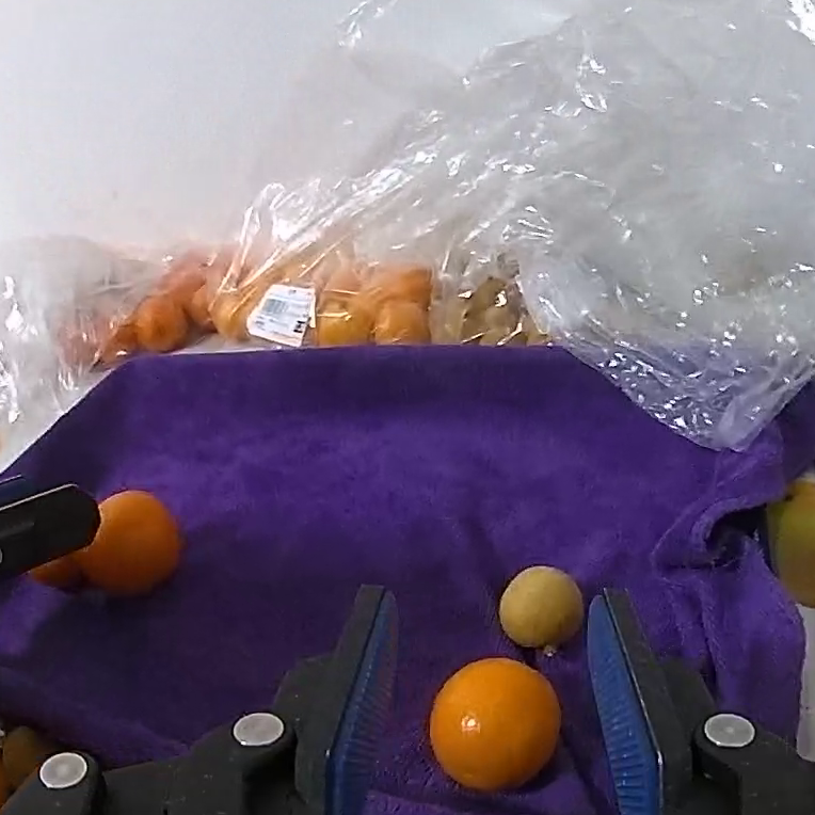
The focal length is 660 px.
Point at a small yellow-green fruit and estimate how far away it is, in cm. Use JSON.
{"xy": [540, 610], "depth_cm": 18.2}
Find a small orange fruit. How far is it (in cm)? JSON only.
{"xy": [492, 712], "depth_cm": 14.6}
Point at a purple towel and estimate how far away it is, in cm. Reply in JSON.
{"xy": [427, 476], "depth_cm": 26.5}
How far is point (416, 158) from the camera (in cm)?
38.2
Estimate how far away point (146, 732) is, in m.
0.140
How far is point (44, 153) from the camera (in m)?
0.481
